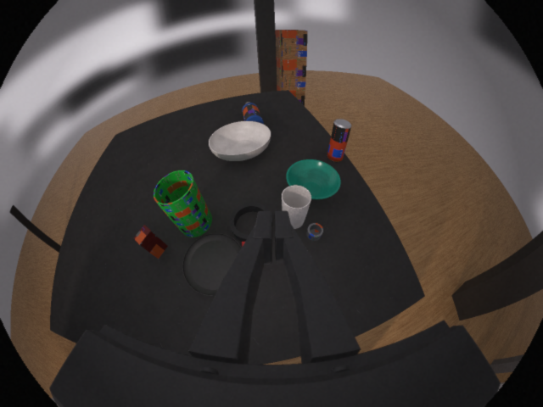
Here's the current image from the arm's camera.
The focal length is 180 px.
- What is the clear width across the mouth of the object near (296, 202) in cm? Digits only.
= 6
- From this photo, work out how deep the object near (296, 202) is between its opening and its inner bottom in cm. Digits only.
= 8
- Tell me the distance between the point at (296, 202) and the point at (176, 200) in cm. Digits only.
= 26
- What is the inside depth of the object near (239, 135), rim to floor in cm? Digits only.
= 5
